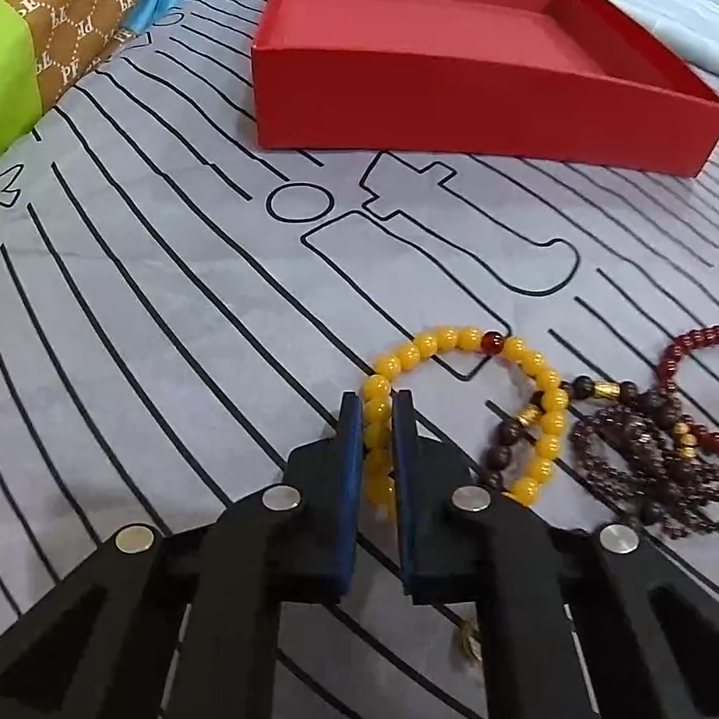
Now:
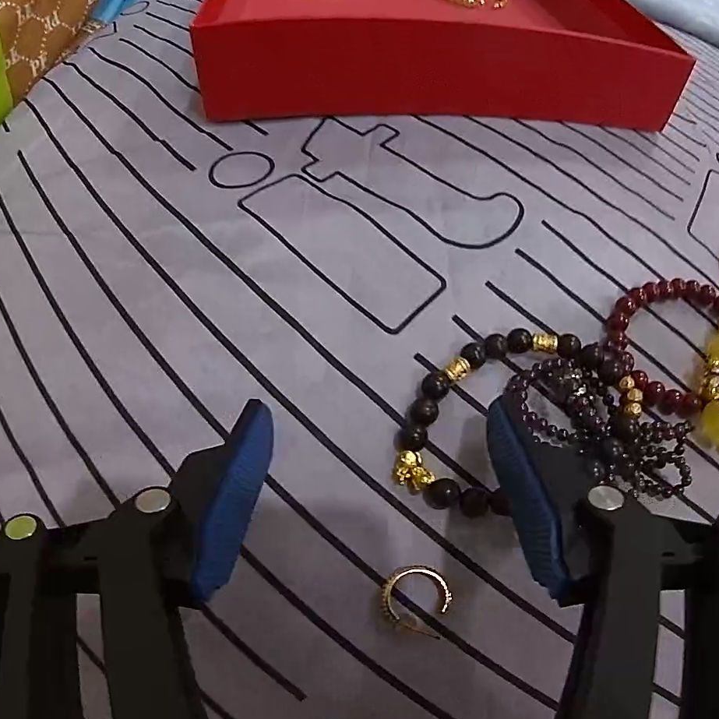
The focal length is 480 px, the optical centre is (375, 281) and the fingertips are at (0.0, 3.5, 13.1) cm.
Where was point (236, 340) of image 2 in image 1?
[308, 384]
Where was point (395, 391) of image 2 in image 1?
[469, 438]
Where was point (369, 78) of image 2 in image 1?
[426, 114]
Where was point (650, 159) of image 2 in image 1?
[688, 205]
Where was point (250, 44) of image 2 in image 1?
[310, 71]
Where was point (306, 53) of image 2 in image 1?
[369, 87]
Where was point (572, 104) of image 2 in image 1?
[616, 149]
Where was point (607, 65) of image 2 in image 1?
[651, 113]
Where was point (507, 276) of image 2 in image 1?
[567, 324]
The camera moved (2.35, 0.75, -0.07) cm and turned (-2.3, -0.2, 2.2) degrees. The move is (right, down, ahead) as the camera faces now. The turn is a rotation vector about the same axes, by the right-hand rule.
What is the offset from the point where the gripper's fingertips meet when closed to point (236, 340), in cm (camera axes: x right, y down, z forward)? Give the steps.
In image 1: (308, 384)
Lens distortion: small
With the camera's turn undone = (308, 384) rotated by (2.3, 0.2, -2.2) degrees = (314, 366)
Parallax in x = 314 − 236 = 78 px
Pixels from centre = 314 − 375 = -61 px
Depth = (focal length × move right − pixels from centre × move ahead) / parallax = (480 × 2.35 − (-61) × (-0.07)) / 78 = (1128 − 4.27) / 78 = 1123.73 / 78 = 14.4 cm
Right of the camera = (x − centre x) × depth / focal length = (236 − 375) × 14.4 / 480 = -4.2 cm
Down from the camera = (y − centre y) × depth / focal length = (340 − 281) × 14.4 / 480 = 1.8 cm
From the fingertips = (right, down, depth) − fingertips = (-4.2, 1.8, 14.4) − (0.0, 3.5, 13.1) = (-4.2, -1.7, 1.3) cm
Between the fingers? no
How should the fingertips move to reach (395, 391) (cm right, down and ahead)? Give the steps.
In image 1: (469, 438)
Lens distortion: small
With the camera's turn undone = (469, 438) rotated by (2.3, 0.2, -2.2) degrees = (475, 413)
Parallax in x = 475 − 395 = 80 px
Pixels from centre = 475 − 375 = 100 px
Depth = (focal length × move right − pixels from centre × move ahead) / parallax = (480 × 2.35 − 100 × (-0.07)) / 80 = (1128 − (-7)) / 80 = 1135 / 80 = 14.2 cm
Right of the camera = (x − centre x) × depth / focal length = (395 − 375) × 14.2 / 480 = 0.6 cm
Down from the camera = (y − centre y) × depth / focal length = (391 − 281) × 14.2 / 480 = 3.3 cm
From the fingertips = (right, down, depth) − fingertips = (0.6, 3.3, 14.2) − (0.0, 3.5, 13.1) = (0.6, -0.2, 1.1) cm
Between the fingers? maybe
